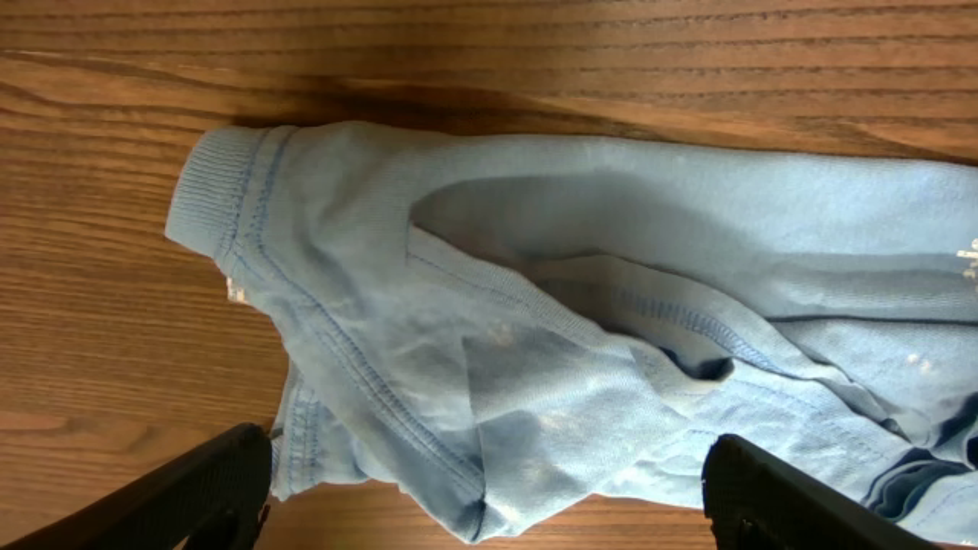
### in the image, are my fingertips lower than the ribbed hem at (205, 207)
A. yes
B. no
A

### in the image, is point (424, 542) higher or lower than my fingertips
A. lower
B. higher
A

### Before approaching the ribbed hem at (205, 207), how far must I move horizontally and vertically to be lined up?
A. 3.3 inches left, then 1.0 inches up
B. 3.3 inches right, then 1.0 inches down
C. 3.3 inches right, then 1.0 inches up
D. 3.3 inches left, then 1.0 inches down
A

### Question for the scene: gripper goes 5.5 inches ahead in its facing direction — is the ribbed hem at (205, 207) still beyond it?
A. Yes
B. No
B

